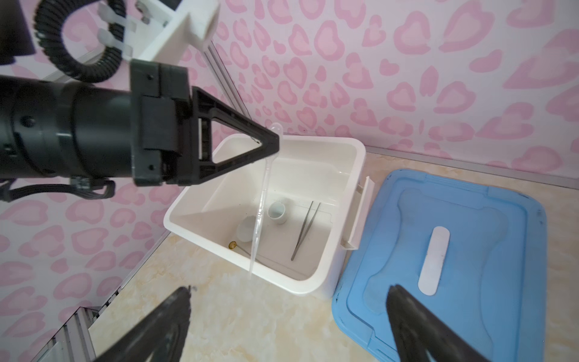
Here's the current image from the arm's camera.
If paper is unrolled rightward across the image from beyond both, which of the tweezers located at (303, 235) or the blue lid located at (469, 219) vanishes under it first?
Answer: the tweezers
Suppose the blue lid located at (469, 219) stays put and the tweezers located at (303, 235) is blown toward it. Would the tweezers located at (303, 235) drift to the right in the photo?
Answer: yes
